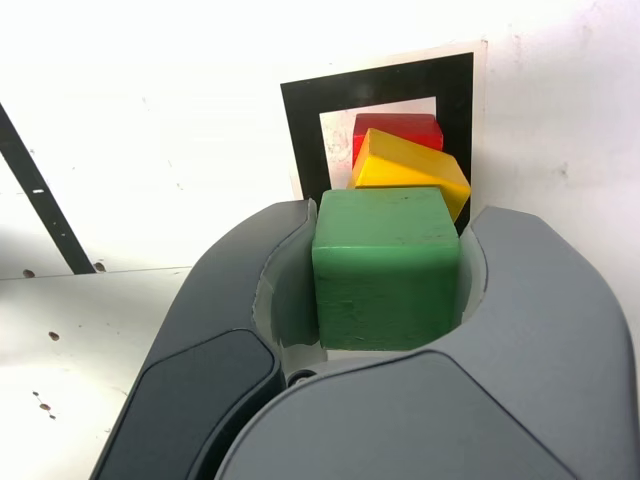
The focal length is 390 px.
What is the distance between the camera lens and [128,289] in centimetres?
29.7

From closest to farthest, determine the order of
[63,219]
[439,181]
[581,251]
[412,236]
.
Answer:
[412,236], [439,181], [581,251], [63,219]

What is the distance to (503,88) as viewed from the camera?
194mm

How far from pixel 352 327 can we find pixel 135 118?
187mm

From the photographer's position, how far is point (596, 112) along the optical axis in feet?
0.64

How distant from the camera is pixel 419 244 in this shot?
0.336 feet

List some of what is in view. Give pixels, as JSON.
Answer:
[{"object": "red cube", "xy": [397, 129]}]

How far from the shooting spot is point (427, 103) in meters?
0.20

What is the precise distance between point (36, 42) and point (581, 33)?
277mm

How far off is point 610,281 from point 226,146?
250 millimetres

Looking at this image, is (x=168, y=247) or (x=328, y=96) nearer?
(x=328, y=96)

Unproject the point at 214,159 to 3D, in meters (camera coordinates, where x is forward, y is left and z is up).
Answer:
(0.233, 0.061, 0.048)

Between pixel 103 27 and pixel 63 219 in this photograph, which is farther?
pixel 63 219

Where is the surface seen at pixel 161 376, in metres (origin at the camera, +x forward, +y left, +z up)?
(0.068, 0.027, -0.024)

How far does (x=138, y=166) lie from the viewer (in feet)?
0.79

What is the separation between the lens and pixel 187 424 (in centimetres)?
6.0

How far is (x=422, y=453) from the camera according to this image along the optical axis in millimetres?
49

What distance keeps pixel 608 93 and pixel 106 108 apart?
0.877ft
